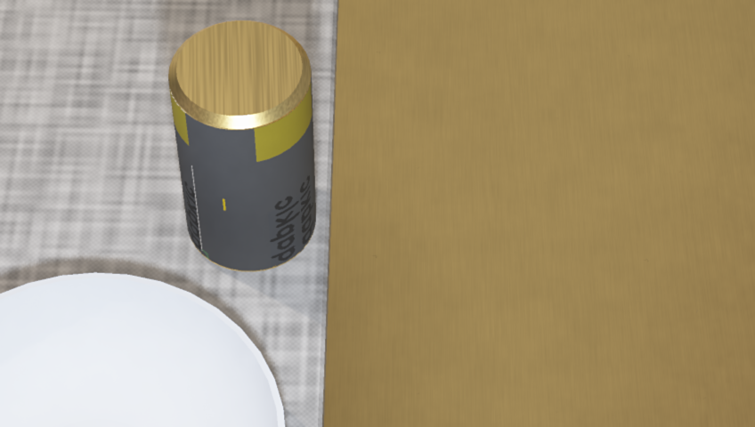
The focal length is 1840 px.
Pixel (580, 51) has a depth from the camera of 81.9 inches.
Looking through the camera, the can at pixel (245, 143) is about 33.0 inches away.
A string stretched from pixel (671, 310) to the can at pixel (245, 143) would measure 43.4 inches.
